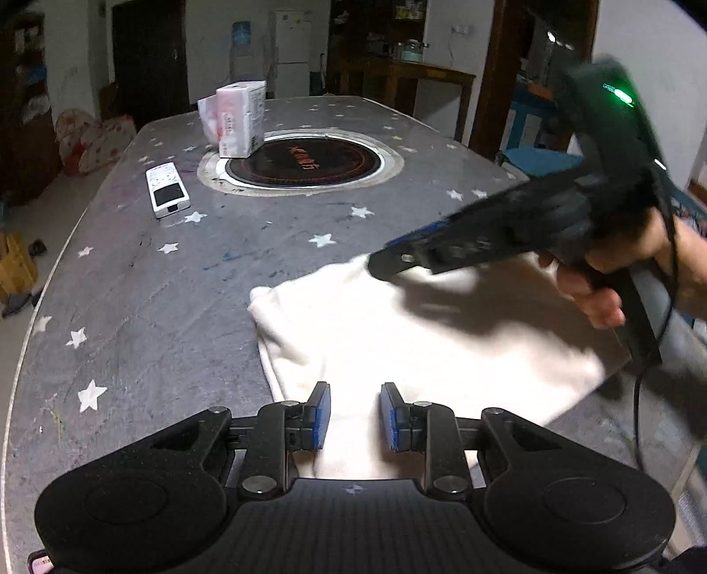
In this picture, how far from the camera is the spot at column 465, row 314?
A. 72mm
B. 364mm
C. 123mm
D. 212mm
D. 212mm
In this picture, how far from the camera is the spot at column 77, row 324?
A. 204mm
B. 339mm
A. 204mm
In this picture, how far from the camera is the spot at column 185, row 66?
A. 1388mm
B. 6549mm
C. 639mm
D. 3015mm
D. 3015mm
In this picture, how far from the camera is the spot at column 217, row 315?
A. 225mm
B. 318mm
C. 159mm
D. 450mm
A. 225mm
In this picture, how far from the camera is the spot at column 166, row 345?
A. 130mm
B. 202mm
B. 202mm
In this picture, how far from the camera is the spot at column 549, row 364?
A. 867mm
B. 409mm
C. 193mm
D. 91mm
C. 193mm
